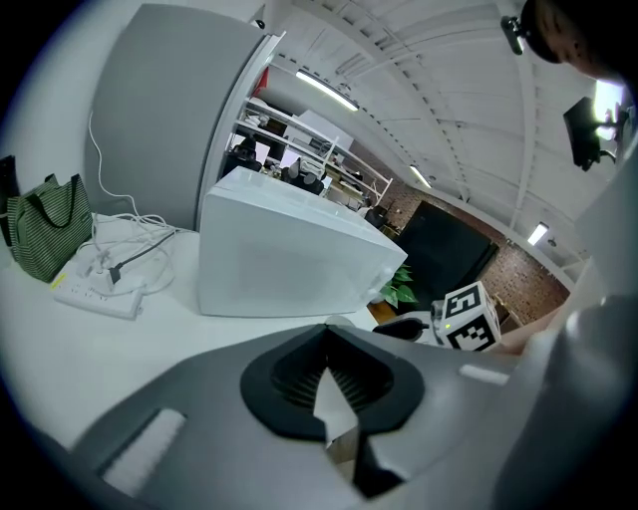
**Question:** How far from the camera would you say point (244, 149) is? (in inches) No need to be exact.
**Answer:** Looks like 59 in.

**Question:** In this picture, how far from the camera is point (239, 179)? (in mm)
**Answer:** That's 240 mm.

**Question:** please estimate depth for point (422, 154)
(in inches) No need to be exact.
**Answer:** It's about 117 in away.

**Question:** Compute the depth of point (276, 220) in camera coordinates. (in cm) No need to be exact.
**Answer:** Its depth is about 20 cm.

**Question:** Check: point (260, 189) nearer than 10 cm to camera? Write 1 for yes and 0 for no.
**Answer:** 0

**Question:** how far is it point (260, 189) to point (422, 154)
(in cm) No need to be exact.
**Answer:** Looks like 447 cm.

